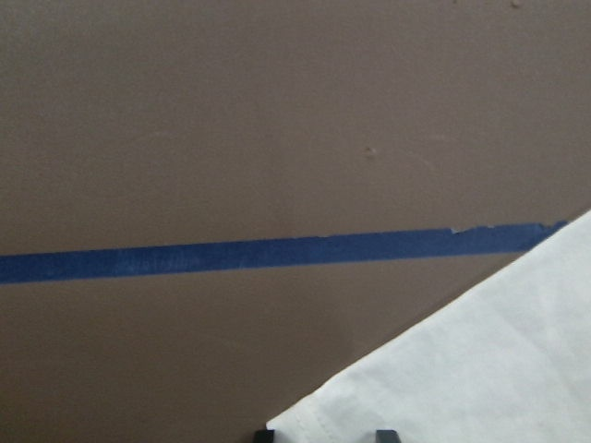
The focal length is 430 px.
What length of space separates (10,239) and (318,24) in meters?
0.128

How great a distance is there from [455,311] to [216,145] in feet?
0.331

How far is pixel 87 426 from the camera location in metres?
0.151

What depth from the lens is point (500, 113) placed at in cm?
14.7

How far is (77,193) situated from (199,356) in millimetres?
70

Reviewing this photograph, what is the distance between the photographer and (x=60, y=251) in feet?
0.484

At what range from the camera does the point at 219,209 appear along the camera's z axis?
0.484 feet

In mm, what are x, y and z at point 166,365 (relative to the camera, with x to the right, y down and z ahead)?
(-45, 50, 150)

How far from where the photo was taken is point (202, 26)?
144 millimetres

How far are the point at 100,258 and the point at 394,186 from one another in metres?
0.104

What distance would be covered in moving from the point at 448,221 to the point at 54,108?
14.0 cm

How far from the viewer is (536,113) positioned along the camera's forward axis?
148mm

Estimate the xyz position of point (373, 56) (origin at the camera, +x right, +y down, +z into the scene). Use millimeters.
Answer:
(26, -57, 146)

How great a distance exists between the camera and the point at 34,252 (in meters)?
0.147

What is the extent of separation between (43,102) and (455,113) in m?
0.140

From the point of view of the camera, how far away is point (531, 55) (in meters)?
0.146

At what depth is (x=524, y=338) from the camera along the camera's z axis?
0.495 feet

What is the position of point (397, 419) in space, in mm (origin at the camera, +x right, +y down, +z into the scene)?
(36, 69, 151)
